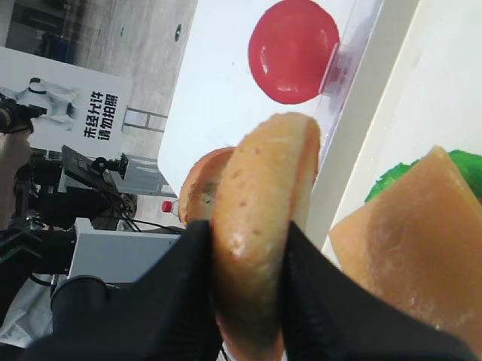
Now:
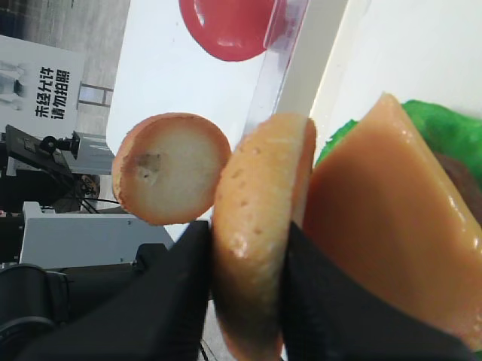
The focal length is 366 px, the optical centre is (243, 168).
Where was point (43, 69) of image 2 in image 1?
[94, 93]
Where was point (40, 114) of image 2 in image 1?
[88, 135]
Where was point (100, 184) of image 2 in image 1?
[137, 203]
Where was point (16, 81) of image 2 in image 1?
[69, 104]
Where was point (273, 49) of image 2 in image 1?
[325, 93]
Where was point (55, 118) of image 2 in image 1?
[101, 139]
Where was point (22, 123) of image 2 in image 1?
[72, 143]
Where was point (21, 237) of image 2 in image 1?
[72, 250]
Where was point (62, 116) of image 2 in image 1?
[107, 138]
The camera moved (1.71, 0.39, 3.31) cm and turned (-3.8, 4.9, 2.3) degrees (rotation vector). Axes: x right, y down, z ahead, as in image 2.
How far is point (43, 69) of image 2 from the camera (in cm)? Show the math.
In image 1: (94, 93)
Lens distortion: small
With the camera's turn undone = (94, 93) rotated by (3.8, -4.9, -2.3) degrees = (50, 71)
Parallax in x = 50 - 43 = 7 px, too small to triangulate
Depth by eye ≈ 238.4 cm
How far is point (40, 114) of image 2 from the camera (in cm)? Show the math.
In image 1: (88, 135)
Lens distortion: small
With the camera's turn undone = (88, 135) rotated by (3.8, -4.9, -2.3) degrees = (46, 116)
Parallax in x = 46 - 40 = 6 px, too small to triangulate
Depth by eye ≈ 244.9 cm
